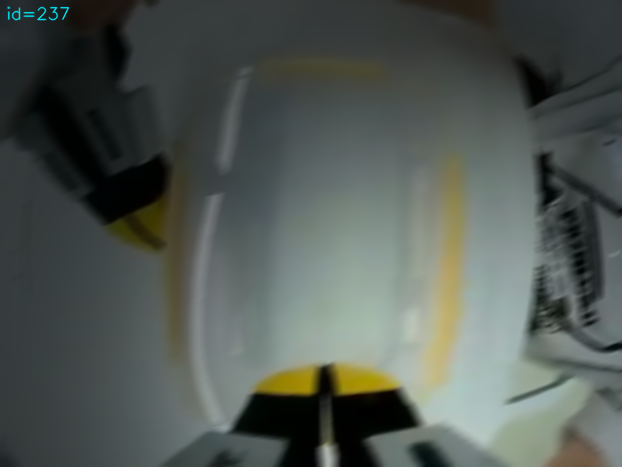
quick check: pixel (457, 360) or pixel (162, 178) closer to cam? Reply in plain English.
Between pixel (162, 178) and pixel (457, 360), the nearer to the camera turns out to be pixel (162, 178).
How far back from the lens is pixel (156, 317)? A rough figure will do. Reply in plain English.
Pixel (156, 317) appears at a camera distance of 20 cm.
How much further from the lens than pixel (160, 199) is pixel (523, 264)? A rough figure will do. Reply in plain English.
The depth gap between pixel (160, 199) and the farther pixel (523, 264) is 7 cm.
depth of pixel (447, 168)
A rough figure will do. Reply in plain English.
In this image, the depth of pixel (447, 168) is roughly 19 cm.
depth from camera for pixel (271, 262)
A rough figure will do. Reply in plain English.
The depth of pixel (271, 262) is 20 cm.
